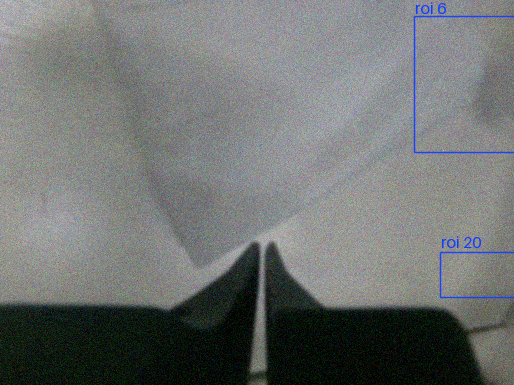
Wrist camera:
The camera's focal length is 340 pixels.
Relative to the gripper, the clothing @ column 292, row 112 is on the right.
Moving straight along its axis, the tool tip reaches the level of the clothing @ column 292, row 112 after 13.9 centimeters.
